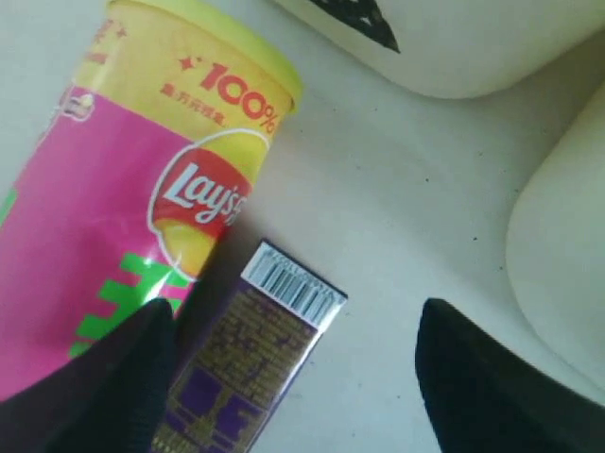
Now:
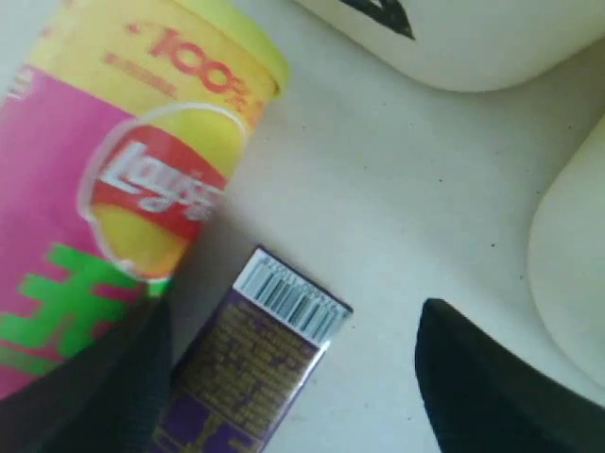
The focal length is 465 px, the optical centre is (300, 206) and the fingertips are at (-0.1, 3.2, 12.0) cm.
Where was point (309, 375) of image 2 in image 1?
[309, 353]
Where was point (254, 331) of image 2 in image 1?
[260, 315]
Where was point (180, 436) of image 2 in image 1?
[195, 408]
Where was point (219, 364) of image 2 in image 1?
[229, 344]
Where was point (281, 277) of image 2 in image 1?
[284, 268]
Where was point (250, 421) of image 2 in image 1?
[258, 394]
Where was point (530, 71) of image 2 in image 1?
[514, 77]
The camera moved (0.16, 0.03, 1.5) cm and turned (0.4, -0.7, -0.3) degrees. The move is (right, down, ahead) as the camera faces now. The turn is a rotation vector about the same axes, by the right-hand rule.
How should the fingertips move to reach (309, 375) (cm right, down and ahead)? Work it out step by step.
Same point in image 1: (309, 353)
Lens distortion: small
Corrected for the turn = (309, 353) rotated by (-0.4, 0.7, 0.3) degrees = (314, 357)
Shift in y = 357 - 375 = -18 px
Pixels from centre = 357 - 206 = 151 px
Depth = (focal length · move down - pixels from centre · move ahead) / shift = (465 · 0.03 - 151 · 1.5) / (-18) = (13.95 - 226.5) / (-18) = -212.55 / (-18) = 11.8 cm
Right of the camera = (x - centre x) · depth / focal length = (309 - 300) · 11.8 / 465 = 0.2 cm
Down from the camera = (y - centre y) · depth / focal length = (375 - 206) · 11.8 / 465 = 4.3 cm
From the fingertips = (right, down, depth) - fingertips = (0.2, 4.3, 11.8) - (-0.1, 3.2, 12.0) = (0.3, 1.1, -0.2) cm
Would closing now pinch that exact spot? yes
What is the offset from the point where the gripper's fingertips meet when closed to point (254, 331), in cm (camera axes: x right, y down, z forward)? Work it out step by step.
Same point in image 1: (260, 315)
Lens distortion: small
Corrected for the turn = (260, 315) rotated by (-0.4, 0.7, 0.3) degrees = (265, 318)
Shift in y = 318 - 331 = -13 px
Pixels from centre = 318 - 206 = 112 px
Depth = (focal length · move down - pixels from centre · move ahead) / shift = (465 · 0.03 - 112 · 1.5) / (-13) = (13.95 - 168) / (-13) = -154.05 / (-13) = 11.9 cm
Right of the camera = (x - centre x) · depth / focal length = (254 - 300) · 11.9 / 465 = -1.2 cm
Down from the camera = (y - centre y) · depth / focal length = (331 - 206) · 11.9 / 465 = 3.2 cm
From the fingertips = (right, down, depth) - fingertips = (-1.2, 3.2, 11.9) - (-0.1, 3.2, 12.0) = (-1.1, 0.0, -0.1) cm
Would closing now pinch that exact spot? yes
